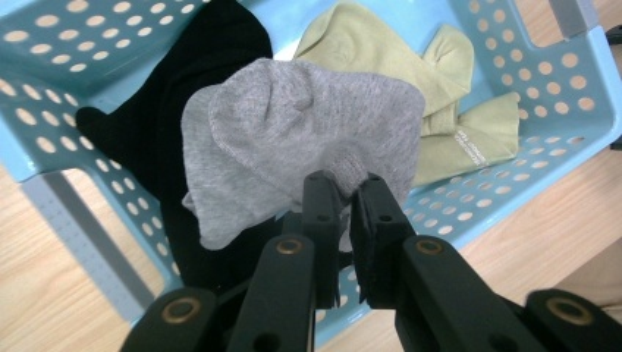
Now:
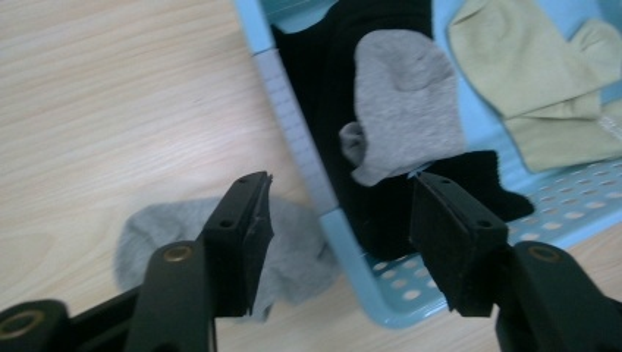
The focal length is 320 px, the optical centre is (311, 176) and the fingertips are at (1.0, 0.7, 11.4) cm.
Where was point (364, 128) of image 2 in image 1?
[193, 203]
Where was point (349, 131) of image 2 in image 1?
[188, 200]
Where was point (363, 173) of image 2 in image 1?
[205, 242]
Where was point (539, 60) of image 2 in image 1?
[392, 81]
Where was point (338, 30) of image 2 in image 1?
[164, 94]
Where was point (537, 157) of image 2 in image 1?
[404, 177]
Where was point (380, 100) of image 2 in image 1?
[212, 166]
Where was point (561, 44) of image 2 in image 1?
[413, 60]
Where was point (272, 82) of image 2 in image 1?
[47, 208]
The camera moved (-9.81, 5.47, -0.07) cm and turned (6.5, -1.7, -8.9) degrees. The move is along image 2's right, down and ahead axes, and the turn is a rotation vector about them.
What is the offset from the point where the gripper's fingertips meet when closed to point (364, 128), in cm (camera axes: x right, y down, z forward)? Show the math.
In image 1: (193, 203)
Lens distortion: small
Corrected for the turn = (193, 203) rotated by (-6.5, 1.7, 8.9) degrees = (197, 221)
Shift in x = 197 − 364 = -167 px
Pixels from centre = 197 − 311 = -114 px
Depth = (focal length × move right − pixels from centre × move ahead) ÷ shift = (320 × (-9.81) − (-114) × (-0.07)) ÷ (-167) = (-3139.2 − 7.98) ÷ (-167) = -3147.18 ÷ (-167) = 18.8 cm
Right of the camera = (x − centre x) × depth ÷ focal length = (364 − 311) × 18.8 ÷ 320 = 3.1 cm
Down from the camera = (y − centre y) × depth ÷ focal length = (128 − 176) × 18.8 ÷ 320 = -2.8 cm
From the fingertips = (right, down, depth) − fingertips = (3.1, -2.8, 18.8) − (1.0, 0.7, 11.4) = (2.1, -3.5, 7.4) cm
Between the fingers? no
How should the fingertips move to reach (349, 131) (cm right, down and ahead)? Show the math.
In image 1: (188, 200)
Lens distortion: small
Corrected for the turn = (188, 200) rotated by (-6.5, 1.7, 8.9) degrees = (192, 218)
Shift in x = 192 − 349 = -157 px
Pixels from centre = 192 − 311 = -119 px
Depth = (focal length × move right − pixels from centre × move ahead) ÷ shift = (320 × (-9.81) − (-119) × (-0.07)) ÷ (-157) = (-3139.2 − 8.33) ÷ (-157) = -3147.53 ÷ (-157) = 20.0 cm
Right of the camera = (x − centre x) × depth ÷ focal length = (349 − 311) × 20.0 ÷ 320 = 2.4 cm
Down from the camera = (y − centre y) × depth ÷ focal length = (131 − 176) × 20.0 ÷ 320 = -2.8 cm
From the fingertips = (right, down, depth) − fingertips = (2.4, -2.8, 20.0) − (1.0, 0.7, 11.4) = (1.4, -3.5, 8.6) cm
Between the fingers? no
